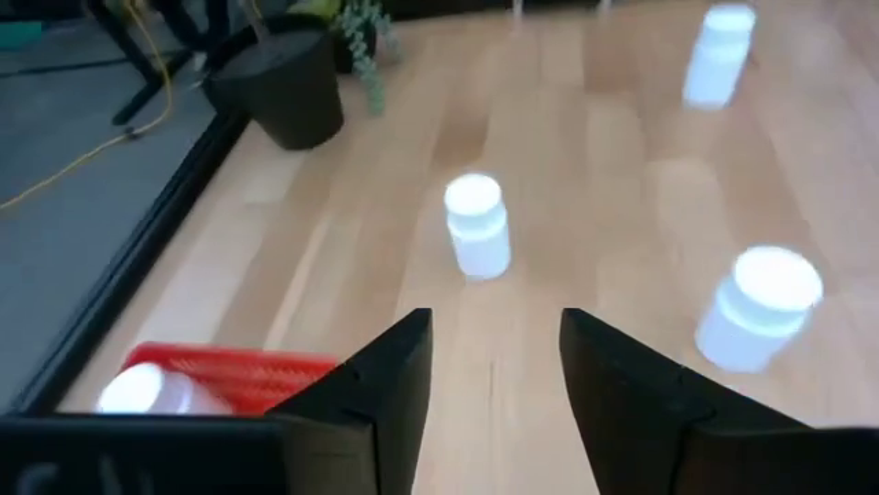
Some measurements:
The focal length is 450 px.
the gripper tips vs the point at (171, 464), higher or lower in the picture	higher
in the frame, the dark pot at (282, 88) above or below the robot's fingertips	above
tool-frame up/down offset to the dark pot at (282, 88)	up: 6 cm
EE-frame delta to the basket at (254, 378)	left: 12 cm / down: 10 cm / forward: 12 cm
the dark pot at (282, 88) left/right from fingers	left: 15 cm
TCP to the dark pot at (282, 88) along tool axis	32 cm
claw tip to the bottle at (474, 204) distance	17 cm
